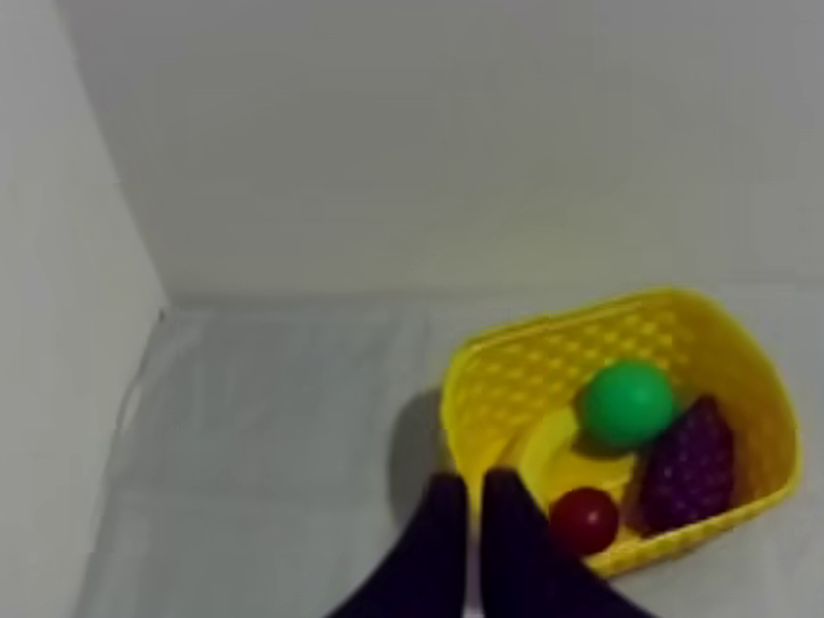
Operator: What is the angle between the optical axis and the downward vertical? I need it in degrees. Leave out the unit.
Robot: 42
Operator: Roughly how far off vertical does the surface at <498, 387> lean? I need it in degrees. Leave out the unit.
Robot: 17
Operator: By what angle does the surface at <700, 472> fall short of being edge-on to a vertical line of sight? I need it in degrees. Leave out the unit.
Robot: 80
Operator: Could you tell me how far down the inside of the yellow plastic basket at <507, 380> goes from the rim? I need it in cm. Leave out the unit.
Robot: 9.4
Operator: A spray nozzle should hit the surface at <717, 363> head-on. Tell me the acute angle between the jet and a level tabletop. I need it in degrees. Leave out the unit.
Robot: 7
